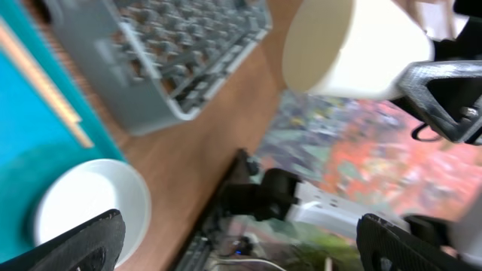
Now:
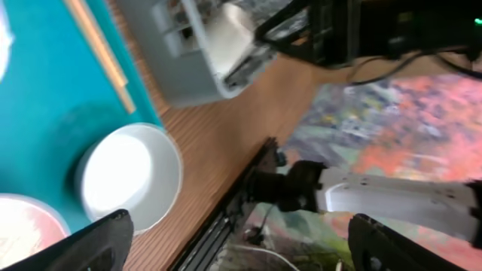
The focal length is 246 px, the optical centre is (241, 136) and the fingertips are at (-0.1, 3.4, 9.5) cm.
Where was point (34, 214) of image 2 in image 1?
out of view
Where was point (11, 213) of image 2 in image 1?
out of view
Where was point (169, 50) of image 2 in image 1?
[118, 81]
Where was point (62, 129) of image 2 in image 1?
[12, 177]
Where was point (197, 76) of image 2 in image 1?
[151, 103]
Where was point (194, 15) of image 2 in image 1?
[139, 46]
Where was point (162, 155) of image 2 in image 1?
[125, 187]
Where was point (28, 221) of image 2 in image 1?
out of view
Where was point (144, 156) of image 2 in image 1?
[106, 191]
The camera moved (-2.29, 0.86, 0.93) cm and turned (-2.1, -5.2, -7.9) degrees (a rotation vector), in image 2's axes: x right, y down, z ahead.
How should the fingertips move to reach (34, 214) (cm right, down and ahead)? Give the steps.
Same point in image 1: out of view, so can't triangulate
Estimated depth ≈ 20.7 cm
Right of the camera ≈ -17.8 cm
Down from the camera ≈ 6.7 cm
From the fingertips = (right, down, depth) − fingertips = (-17.8, 6.7, 20.7) − (-0.1, 3.4, 9.5) = (-17.7, 3.3, 11.2) cm
Between the fingers? no
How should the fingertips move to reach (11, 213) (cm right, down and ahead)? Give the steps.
Same point in image 1: out of view, so can't triangulate
Estimated depth ≈ 20.2 cm
Right of the camera ≈ -19.2 cm
Down from the camera ≈ 6.4 cm
From the fingertips = (right, down, depth) − fingertips = (-19.2, 6.4, 20.2) − (-0.1, 3.4, 9.5) = (-19.1, 3.0, 10.7) cm
Between the fingers? no
